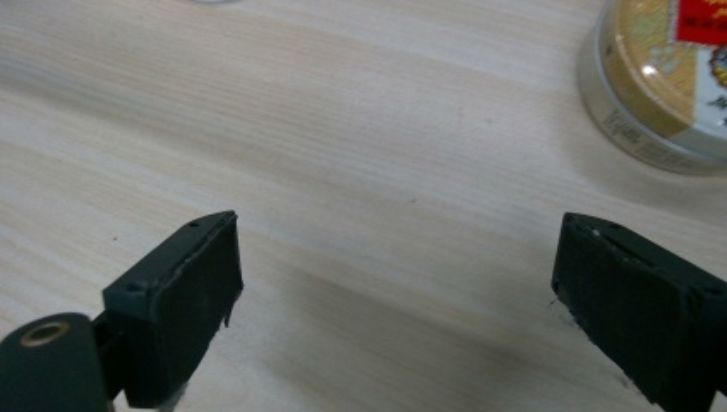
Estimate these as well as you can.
Input: Does point (376, 357) lie farther from the camera than point (198, 91)? Write 1 for yes and 0 for no.
Output: 0
Input: Estimate depth: point (460, 273). [millimetres]
Output: Around 120 mm.
Input: What's the camera depth reading for point (36, 316)? [millimetres]
Output: Around 128 mm.
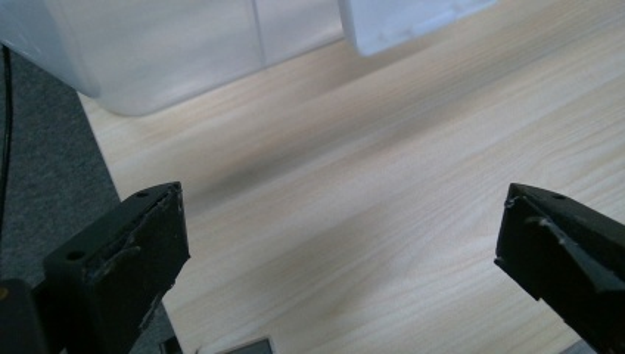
Input: Does point (258, 39) lie farther from the camera than point (56, 40)? Write 1 for yes and 0 for no.
Output: 1
Input: Estimate depth: point (109, 146). [millimetres]
Output: Around 169 mm.
Input: What's the camera depth reading for point (205, 328)? [millimetres]
Output: Around 154 mm.
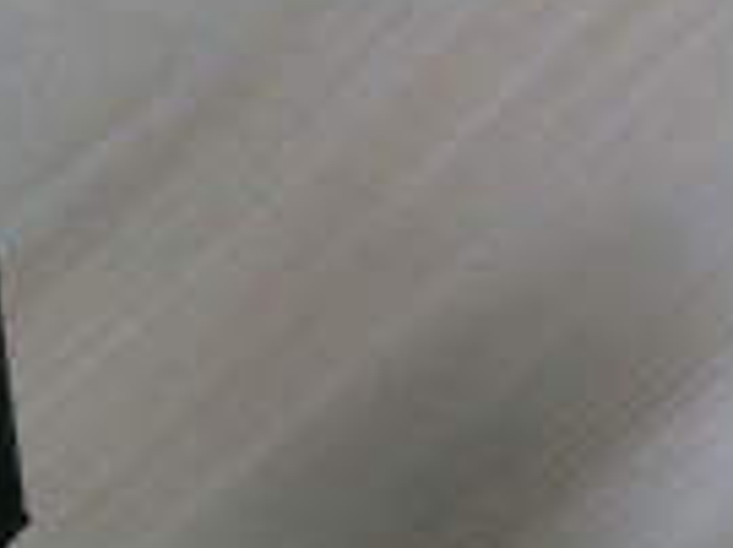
Input: Estimate depth: point (355, 165). [millimetres]
Output: Around 154 mm.
Input: What's the camera depth reading for point (84, 301)? [millimetres]
Output: Around 156 mm.
